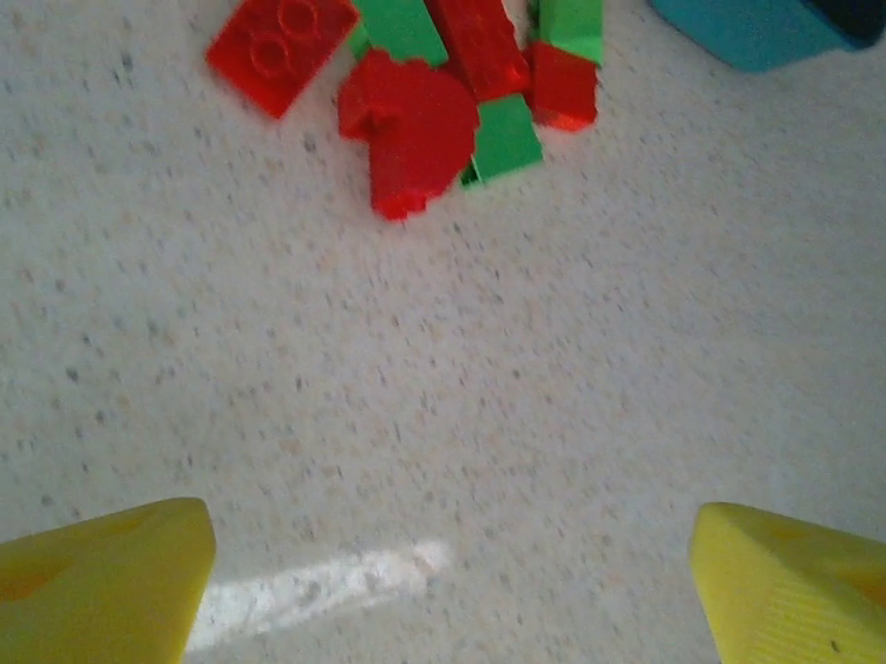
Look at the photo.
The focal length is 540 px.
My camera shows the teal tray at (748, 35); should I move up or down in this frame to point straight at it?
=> Up.
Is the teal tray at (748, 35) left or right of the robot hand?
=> Right.
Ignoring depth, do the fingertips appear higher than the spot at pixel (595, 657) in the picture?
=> Yes.
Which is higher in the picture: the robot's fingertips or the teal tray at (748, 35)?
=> The teal tray at (748, 35).
